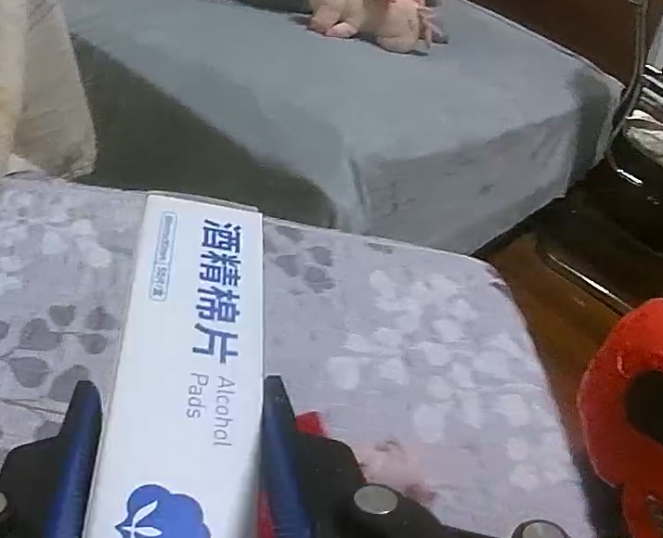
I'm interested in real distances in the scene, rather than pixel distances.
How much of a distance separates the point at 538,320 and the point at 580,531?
117.0 centimetres

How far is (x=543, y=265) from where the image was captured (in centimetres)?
163.3

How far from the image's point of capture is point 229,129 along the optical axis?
0.741 metres

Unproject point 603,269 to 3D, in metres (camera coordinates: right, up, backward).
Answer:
(0.902, -0.009, -1.716)

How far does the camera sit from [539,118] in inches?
49.89

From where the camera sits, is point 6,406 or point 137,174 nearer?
point 6,406

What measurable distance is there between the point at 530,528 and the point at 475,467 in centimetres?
26.8

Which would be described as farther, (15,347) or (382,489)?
(15,347)

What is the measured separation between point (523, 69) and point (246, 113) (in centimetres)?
108.2

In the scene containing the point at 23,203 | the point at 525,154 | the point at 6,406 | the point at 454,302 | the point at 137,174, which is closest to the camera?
the point at 6,406

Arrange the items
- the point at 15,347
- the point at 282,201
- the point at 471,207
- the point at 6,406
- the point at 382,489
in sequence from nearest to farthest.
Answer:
the point at 382,489
the point at 6,406
the point at 15,347
the point at 282,201
the point at 471,207

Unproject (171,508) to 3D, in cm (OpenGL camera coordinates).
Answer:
(-2.6, -4.3, -9.1)

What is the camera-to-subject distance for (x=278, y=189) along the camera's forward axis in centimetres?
70.0

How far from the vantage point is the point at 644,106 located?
1485 mm

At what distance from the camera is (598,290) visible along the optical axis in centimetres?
158.1

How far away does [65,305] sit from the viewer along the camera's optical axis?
0.325 metres

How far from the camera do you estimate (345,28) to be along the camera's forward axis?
1194 millimetres

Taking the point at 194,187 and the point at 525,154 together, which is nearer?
the point at 194,187

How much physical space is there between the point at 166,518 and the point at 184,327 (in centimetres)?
4.1

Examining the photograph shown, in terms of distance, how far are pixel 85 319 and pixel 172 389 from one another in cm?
24.7

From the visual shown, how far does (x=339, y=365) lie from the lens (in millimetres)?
361

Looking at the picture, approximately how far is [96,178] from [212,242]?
940mm

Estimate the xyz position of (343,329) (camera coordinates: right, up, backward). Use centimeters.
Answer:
(0.9, -4.1, -39.0)
